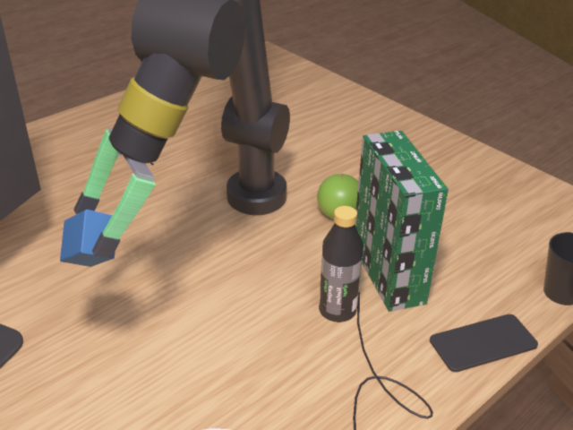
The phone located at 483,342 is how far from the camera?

100.2 cm

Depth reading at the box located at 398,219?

96.4 cm

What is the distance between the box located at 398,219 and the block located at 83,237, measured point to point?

41.7 cm

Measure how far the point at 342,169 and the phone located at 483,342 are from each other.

48.5 cm

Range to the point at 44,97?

355.9 cm

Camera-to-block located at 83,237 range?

79.3 cm

